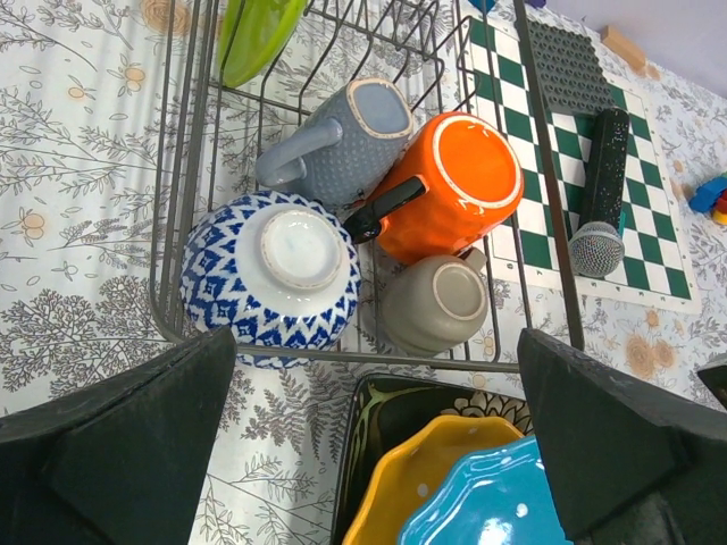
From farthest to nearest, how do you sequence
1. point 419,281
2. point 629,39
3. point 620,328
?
1. point 629,39
2. point 620,328
3. point 419,281

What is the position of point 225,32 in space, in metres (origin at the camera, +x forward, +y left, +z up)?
(0.374, 0.105, 0.182)

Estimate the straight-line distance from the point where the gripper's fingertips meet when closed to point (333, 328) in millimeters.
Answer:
147

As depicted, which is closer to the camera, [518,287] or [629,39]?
[518,287]

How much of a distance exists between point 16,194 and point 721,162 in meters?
0.87

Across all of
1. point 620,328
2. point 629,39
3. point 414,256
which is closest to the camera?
point 414,256

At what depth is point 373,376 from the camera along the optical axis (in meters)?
0.30

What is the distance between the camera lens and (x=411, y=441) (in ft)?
0.97

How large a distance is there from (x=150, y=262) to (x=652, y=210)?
568mm

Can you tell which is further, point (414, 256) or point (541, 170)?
point (541, 170)

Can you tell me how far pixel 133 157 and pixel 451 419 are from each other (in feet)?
0.91

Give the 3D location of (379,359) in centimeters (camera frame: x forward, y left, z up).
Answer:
(34.0, -1.2, -6.1)

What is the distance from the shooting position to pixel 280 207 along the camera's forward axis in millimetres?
290

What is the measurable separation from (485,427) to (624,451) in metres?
0.26

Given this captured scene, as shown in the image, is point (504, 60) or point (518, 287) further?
point (504, 60)

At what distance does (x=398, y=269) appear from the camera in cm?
39.8

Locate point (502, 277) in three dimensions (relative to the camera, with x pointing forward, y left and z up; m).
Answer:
(0.445, -0.128, -0.005)

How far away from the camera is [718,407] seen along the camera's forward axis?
518 millimetres

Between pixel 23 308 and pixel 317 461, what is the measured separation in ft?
0.65

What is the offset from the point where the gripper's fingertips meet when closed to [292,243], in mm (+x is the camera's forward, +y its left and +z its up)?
(129, 43, 37)

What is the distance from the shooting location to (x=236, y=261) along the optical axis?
27.0 centimetres

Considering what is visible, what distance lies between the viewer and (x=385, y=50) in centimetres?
47.8

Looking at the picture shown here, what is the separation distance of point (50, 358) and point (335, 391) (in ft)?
0.57

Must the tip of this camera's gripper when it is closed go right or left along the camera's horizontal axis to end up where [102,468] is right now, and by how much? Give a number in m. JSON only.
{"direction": "left", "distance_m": 0.046}

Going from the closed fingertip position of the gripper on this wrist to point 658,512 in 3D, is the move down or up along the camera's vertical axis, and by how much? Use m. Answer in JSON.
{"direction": "down", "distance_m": 0.017}

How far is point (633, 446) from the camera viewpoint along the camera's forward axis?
80 millimetres

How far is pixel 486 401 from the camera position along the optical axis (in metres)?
0.34
